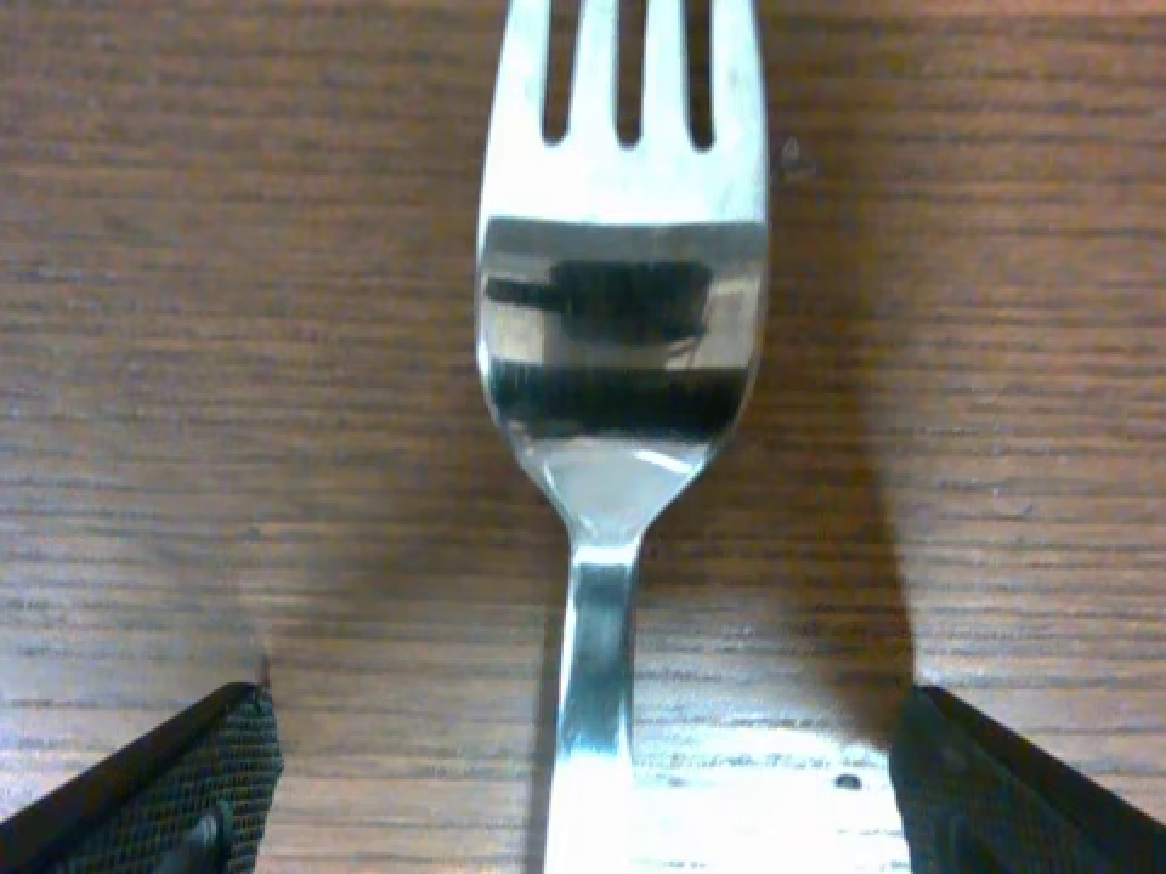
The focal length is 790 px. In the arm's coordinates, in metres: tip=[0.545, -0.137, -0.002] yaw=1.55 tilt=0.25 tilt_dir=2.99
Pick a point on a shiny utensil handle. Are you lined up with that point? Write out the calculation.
Shiny utensil handle: at (591, 778)
Spot straight below the gripper: (574, 723)
Offset right in the image ≈ 0.002 m
Offset up in the image ≈ -0.008 m
Image right, in the arm's axes = (cos(yaw), sin(yaw)) = (cos(1.55), sin(1.55)) = (0.021, 1.000)
Image up, in the arm's axes = (-sin(yaw), cos(yaw)) = (-1.000, 0.021)
Move = offset right × image right + offset up × image up = 0.002 × (0.021, 1.000) + (-0.008) × (-1.000, 0.021) = (0.008, 0.002) m
Goal = tip + move = (0.545, -0.137) + (0.008, 0.002) = (0.553, -0.135) m
Distance to move = √(0.008² + 0.002²) = 0.008 m
Lined up (within 0.02 m)? 0.008 < 0.02, so yes
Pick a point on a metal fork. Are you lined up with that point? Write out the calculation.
Metal fork: at (623, 226)
Spot straight below the gripper: (574, 723)
Offset right in the image ≈ 0.004 m
Offset up in the image ≈ 0.057 m
Image right, in the arm's axes = (cos(yaw), sin(yaw)) = (cos(1.55), sin(1.55)) = (0.021, 1.000)
Image up, in the arm's axes = (-sin(yaw), cos(yaw)) = (-1.000, 0.021)
Move = offset right × image right + offset up × image up = 0.004 × (0.021, 1.000) + 0.057 × (-1.000, 0.021) = (-0.057, 0.005) m
Goal = tip + move = (0.545, -0.137) + (-0.057, 0.005) = (0.488, -0.132) m
Distance to move = √((-0.057)² + 0.005²) = 0.057 m
Lined up (within 0.02 m)? 0.057 ≥ 0.02, so no
